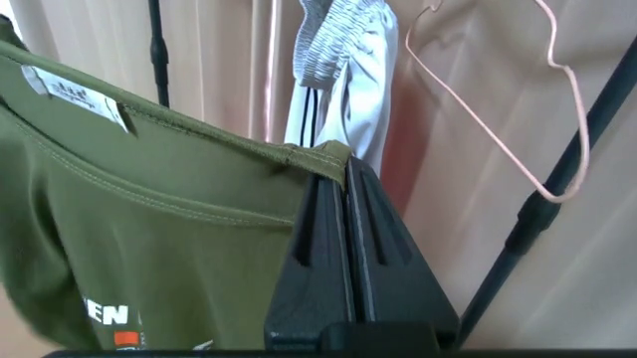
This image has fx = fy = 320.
point (371,85) distance to camera: 29 centimeters
Euclidean point (371,85)–point (379,45): 4 centimeters
depth reading for point (378,58): 29 centimeters
